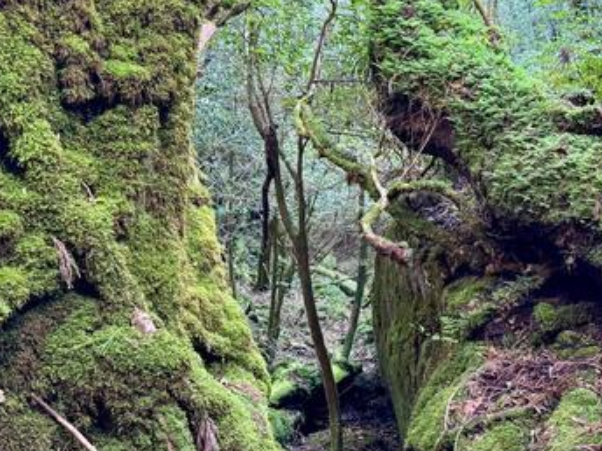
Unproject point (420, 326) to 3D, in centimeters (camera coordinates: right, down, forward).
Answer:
(128, 107, 707)

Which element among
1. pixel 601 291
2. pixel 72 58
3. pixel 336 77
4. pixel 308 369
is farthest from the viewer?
pixel 336 77

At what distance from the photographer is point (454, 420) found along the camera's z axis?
5.22m

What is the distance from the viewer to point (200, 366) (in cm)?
358

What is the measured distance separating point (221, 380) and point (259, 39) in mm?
7726

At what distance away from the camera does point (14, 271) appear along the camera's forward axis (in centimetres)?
312

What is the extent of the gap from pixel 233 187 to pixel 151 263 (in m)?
9.58

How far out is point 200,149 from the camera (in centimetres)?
1266

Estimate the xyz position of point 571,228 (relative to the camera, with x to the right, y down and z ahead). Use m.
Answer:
(2.18, 0.02, 5.31)

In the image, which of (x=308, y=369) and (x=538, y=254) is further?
(x=308, y=369)

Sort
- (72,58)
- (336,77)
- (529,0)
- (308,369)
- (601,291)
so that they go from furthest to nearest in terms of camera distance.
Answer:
(529,0), (336,77), (308,369), (601,291), (72,58)

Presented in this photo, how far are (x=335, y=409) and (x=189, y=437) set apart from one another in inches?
189

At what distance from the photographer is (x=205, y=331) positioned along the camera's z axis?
176 inches

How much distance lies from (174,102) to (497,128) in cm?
315

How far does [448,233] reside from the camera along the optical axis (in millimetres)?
7049

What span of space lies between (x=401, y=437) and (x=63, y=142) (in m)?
5.52

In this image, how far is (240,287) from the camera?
14.6 m

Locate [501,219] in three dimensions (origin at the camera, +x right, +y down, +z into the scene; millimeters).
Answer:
(1794, -54, 5929)

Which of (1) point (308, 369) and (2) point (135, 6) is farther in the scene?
(1) point (308, 369)

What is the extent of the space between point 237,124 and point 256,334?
4.07 meters

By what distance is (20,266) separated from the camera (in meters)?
3.16

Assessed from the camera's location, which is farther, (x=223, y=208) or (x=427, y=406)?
(x=223, y=208)

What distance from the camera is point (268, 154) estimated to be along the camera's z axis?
349 inches
